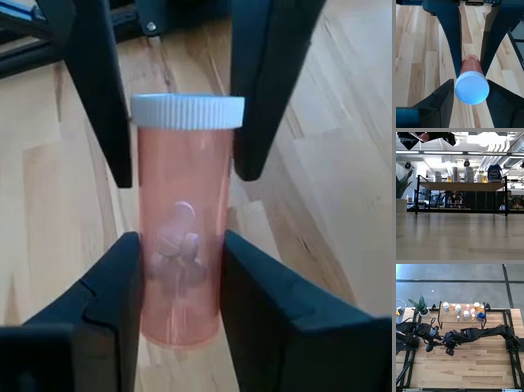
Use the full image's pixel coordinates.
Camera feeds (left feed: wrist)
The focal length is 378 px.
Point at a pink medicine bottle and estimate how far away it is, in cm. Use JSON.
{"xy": [180, 241], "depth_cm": 9.0}
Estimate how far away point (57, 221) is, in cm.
36.1
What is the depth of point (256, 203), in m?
0.330
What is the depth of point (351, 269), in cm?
29.5
